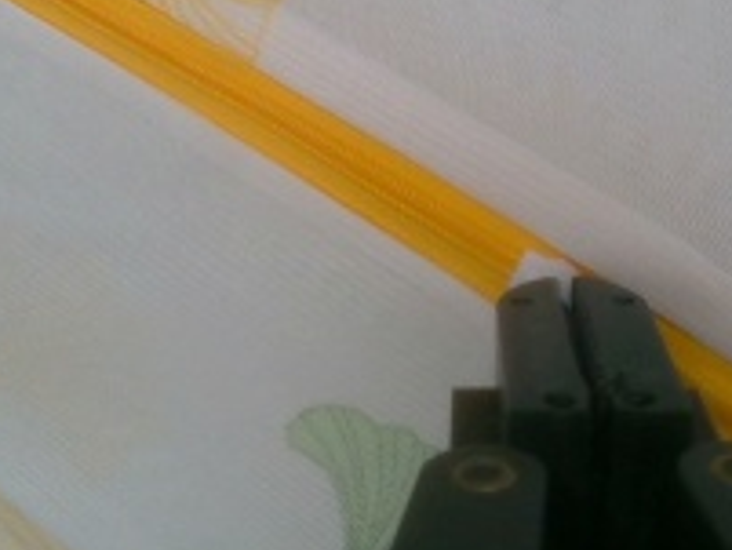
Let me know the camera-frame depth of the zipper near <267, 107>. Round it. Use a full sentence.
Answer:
The zipper near <267, 107> sits 14 centimeters from the camera.
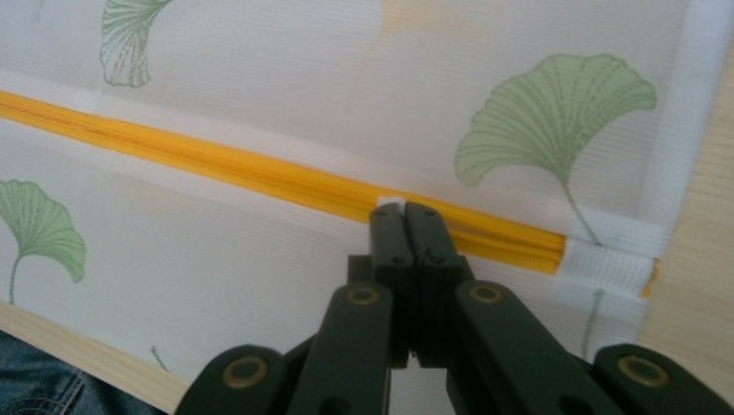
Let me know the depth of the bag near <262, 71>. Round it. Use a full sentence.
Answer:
The bag near <262, 71> sits 14 centimeters from the camera.
